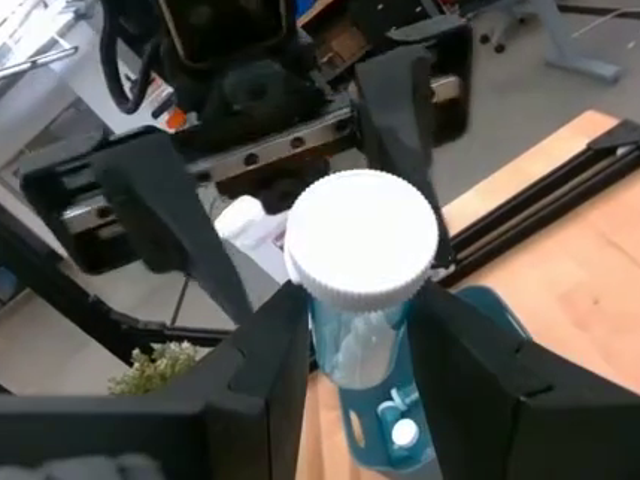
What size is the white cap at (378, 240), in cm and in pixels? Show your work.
Actual span ≈ 2.5 cm
Opposite edges: (285, 240), (437, 240)
Apparent span = 437 - 285 = 152 px
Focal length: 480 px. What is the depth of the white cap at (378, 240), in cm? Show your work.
Depth = focal length × actual span / apparent span = 480 × 2.5 / 152 = 7.9 cm
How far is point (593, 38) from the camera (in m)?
2.65
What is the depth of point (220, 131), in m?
0.19
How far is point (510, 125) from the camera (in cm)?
253.3
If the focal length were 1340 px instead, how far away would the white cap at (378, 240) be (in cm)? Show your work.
Depth = focal length × actual span / apparent span = 1340 × 2.5 / 152 = 22.0 cm
